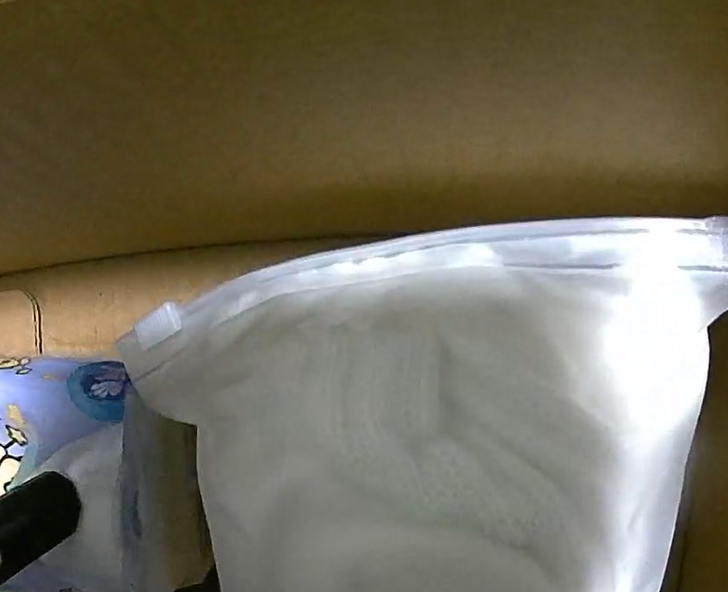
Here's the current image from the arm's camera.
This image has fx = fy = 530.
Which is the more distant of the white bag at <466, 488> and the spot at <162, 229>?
the spot at <162, 229>
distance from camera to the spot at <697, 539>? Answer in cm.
10.5 cm
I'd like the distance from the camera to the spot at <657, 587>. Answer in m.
0.061 m
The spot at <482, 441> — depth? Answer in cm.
6.7 cm
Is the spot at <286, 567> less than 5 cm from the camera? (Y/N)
N
